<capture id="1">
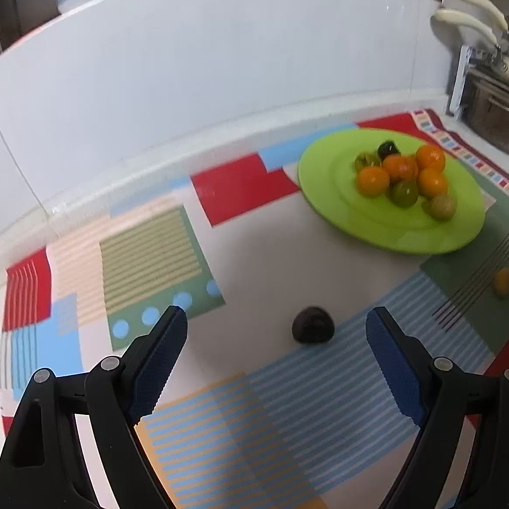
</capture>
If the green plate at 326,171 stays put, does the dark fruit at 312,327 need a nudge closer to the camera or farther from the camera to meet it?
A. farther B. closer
A. farther
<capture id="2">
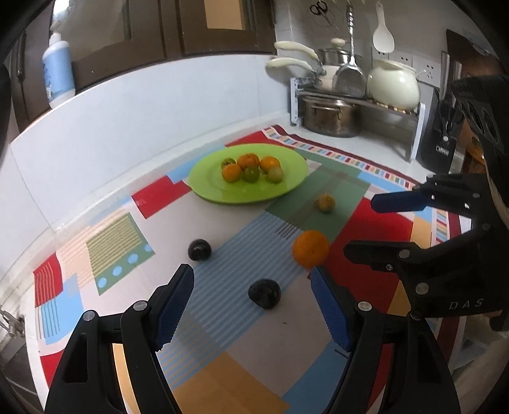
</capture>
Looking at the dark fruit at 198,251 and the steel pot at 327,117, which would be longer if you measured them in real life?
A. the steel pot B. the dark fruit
A. the steel pot
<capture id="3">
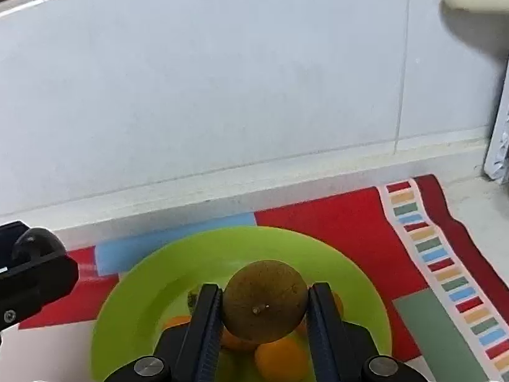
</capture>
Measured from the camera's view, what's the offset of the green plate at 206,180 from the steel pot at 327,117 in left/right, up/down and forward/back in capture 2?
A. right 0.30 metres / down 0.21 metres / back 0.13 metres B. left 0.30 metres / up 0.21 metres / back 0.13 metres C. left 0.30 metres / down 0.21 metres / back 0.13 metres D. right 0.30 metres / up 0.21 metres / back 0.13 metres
C. left 0.30 metres / down 0.21 metres / back 0.13 metres
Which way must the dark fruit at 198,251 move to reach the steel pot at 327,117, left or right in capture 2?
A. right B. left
A. right
